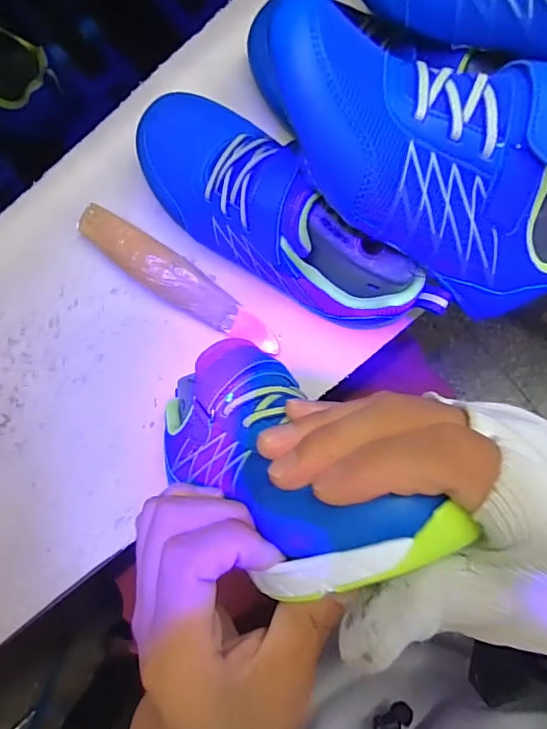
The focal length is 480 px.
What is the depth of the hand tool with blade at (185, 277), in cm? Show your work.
Edges: (80, 217), (279, 349)
True size ≈ 17.0 cm
Apparent size = √((279 − 80)² + (349 − 217)²) = 239 px
Distance from the camera = focal length × true size / apparent size = 480 × 17.0 / 239 = 34.1 cm
